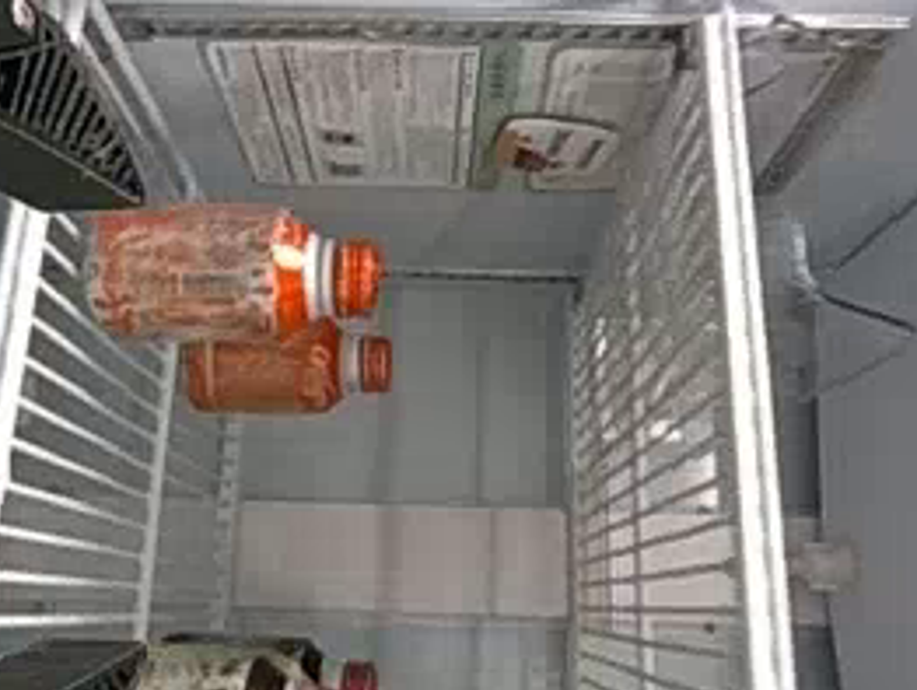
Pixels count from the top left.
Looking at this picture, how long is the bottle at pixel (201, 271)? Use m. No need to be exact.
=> Somewhere around 0.13 metres.
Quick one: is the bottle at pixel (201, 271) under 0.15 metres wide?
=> yep
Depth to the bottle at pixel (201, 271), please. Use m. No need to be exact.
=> Looks like 0.34 metres.
